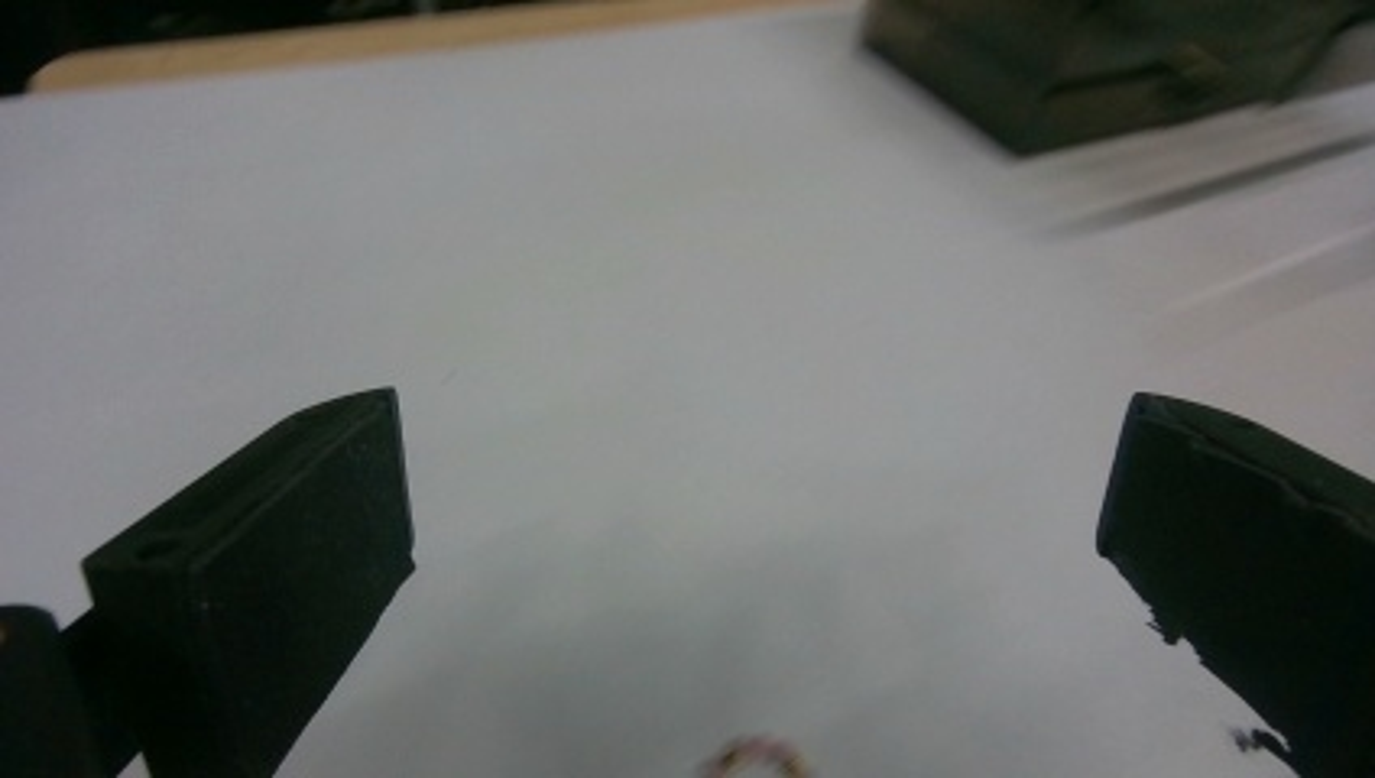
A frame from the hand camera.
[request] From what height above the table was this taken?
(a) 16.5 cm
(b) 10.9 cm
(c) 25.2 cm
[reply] a
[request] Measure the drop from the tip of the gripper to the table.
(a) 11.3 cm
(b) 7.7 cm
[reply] b
